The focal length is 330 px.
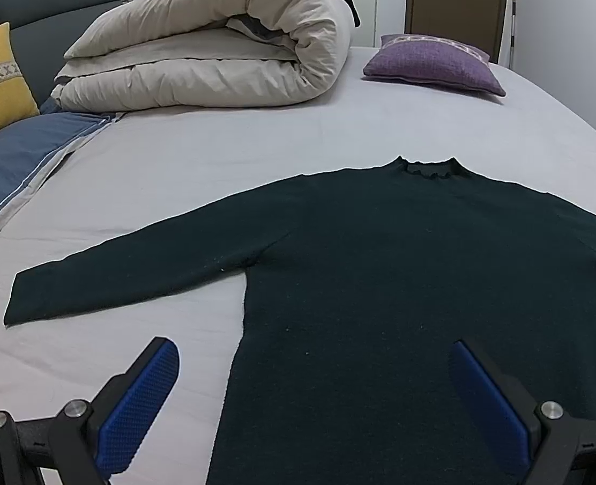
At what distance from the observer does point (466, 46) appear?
832mm

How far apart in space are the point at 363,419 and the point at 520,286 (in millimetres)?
220

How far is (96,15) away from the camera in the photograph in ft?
3.611

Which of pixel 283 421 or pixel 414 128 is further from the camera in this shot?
pixel 414 128

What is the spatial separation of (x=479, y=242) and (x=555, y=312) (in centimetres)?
12.5

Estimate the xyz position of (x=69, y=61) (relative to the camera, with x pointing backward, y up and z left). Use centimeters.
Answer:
(-72.0, 55.5, 71.3)

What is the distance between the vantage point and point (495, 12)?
1814mm

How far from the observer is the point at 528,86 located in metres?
0.904

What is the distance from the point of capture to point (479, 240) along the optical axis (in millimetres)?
346

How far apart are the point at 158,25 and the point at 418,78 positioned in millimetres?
709

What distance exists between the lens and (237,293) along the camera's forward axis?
0.322 m

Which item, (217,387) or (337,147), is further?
(337,147)

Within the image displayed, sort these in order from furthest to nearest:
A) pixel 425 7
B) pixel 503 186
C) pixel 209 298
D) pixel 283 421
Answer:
1. pixel 425 7
2. pixel 503 186
3. pixel 209 298
4. pixel 283 421

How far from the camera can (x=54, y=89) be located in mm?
723

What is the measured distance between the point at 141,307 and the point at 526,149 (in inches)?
27.98

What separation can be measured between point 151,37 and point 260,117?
1.329 feet

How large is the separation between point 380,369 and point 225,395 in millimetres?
124

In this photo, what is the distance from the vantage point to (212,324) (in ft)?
0.970

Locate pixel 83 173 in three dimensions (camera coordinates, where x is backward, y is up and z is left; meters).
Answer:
(-0.554, 0.138, 0.434)

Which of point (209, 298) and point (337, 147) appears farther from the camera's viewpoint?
point (337, 147)

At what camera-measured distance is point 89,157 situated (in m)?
0.611

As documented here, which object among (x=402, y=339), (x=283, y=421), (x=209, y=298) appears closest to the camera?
(x=283, y=421)

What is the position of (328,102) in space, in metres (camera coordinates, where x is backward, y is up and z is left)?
(-0.706, 0.321, -0.068)
